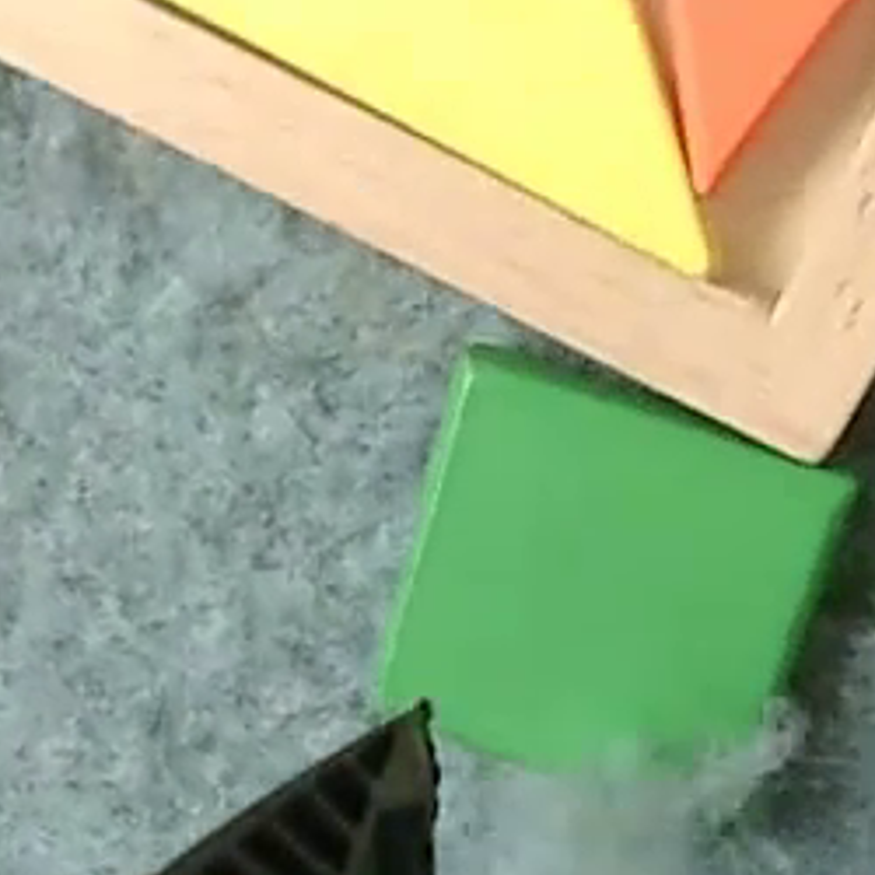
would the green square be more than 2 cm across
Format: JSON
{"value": true}
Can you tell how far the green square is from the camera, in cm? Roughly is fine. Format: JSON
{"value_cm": 13}
